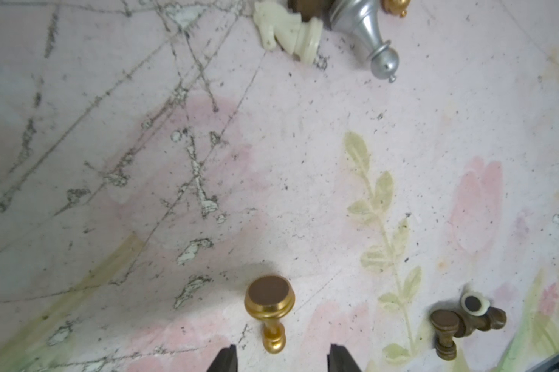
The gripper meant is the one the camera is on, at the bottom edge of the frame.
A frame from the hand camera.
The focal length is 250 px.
Estimate the sideways and vertical offset of the loose bishop @ column 368, row 33 from the gripper's line of sight. (in centimeters) Tell me briefly.
=> 4.0 cm right and 10.7 cm up, then it's aligned.
What's the fingertip-to-target distance if the target is the gold pawn @ column 270, row 308, in centimeters? Tell me briefly.
=> Around 2.7 cm, I'd say.
How far in front of the tool tip does the loose bishop @ column 368, row 33 sit along the tool axis, ignoring sideways offset, in centimeters? Tell me briefly.
=> Around 7.9 cm forward.
